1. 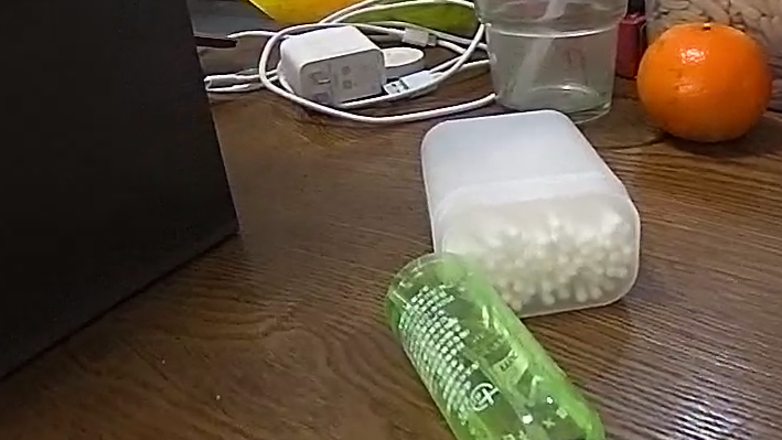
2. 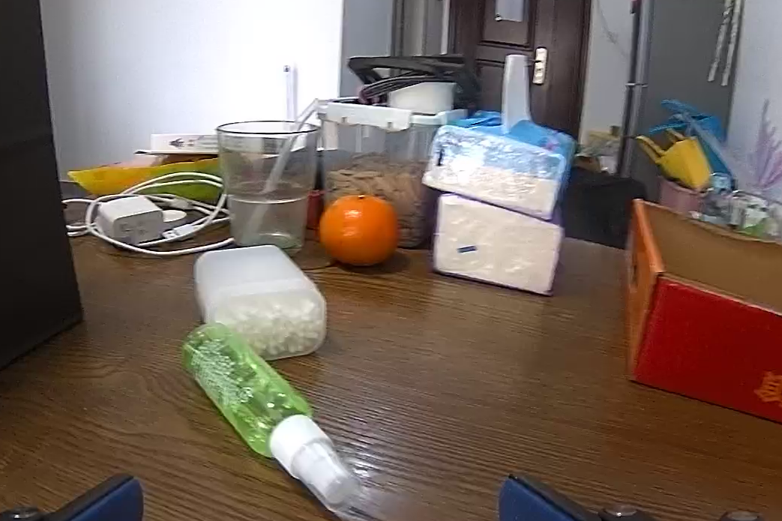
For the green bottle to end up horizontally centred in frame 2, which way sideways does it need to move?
right
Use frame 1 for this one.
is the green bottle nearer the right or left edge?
right
